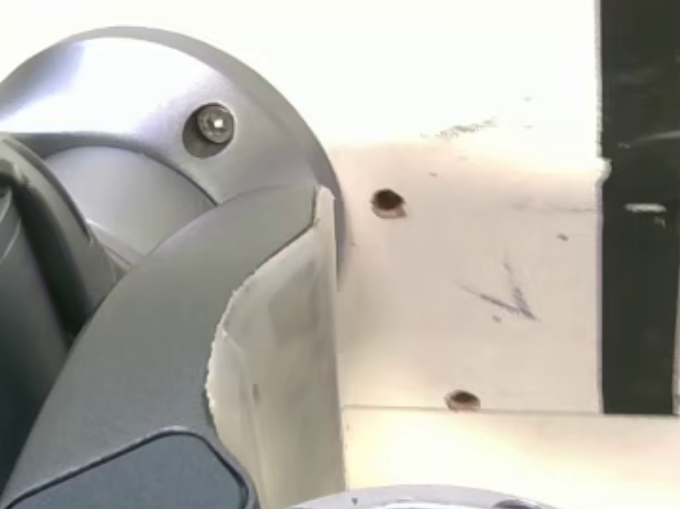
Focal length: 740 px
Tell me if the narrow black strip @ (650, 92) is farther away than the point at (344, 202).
Nope
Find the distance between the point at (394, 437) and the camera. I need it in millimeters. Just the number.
242
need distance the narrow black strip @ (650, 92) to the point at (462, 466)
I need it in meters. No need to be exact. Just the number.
0.13
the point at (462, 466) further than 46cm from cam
Nope
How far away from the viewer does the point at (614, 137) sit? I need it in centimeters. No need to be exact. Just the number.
17
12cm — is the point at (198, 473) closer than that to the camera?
Yep
